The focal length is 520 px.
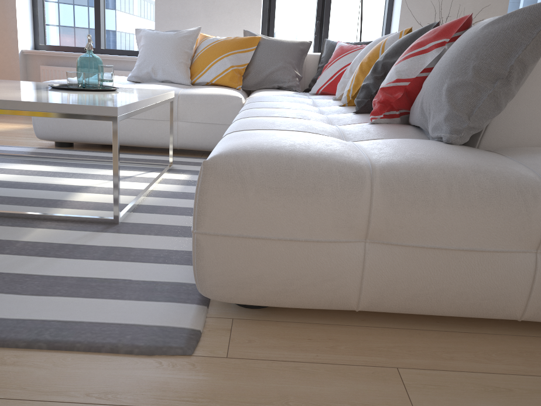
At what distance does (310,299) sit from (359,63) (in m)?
2.07

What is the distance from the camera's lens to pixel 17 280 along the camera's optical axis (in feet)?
4.65

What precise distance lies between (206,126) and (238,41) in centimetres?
91

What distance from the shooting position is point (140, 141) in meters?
3.34

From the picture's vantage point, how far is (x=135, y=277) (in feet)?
4.89

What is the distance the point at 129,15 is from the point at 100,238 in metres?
4.16

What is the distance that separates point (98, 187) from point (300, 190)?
153 centimetres

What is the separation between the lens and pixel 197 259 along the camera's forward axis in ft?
4.07

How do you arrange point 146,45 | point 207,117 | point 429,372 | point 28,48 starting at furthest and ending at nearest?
point 28,48
point 146,45
point 207,117
point 429,372

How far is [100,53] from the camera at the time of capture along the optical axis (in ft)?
17.3

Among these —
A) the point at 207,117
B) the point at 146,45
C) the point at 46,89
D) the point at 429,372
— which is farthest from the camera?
the point at 146,45

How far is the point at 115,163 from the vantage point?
188 centimetres

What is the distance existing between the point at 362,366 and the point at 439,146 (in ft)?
2.04

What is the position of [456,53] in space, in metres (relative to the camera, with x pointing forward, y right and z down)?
(1.57, 0.57, -0.45)

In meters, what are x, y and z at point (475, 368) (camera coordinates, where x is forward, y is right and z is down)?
(1.17, 0.46, 0.37)

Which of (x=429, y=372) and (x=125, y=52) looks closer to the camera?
(x=429, y=372)

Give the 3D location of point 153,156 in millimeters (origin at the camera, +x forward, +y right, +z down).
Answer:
(3257, -737, -291)

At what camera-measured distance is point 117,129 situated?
185 centimetres

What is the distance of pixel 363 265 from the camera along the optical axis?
1.24 m

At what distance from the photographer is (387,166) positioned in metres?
1.24

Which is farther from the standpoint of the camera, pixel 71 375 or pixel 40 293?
pixel 40 293

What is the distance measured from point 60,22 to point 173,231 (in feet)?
14.3

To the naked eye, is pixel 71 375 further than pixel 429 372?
No
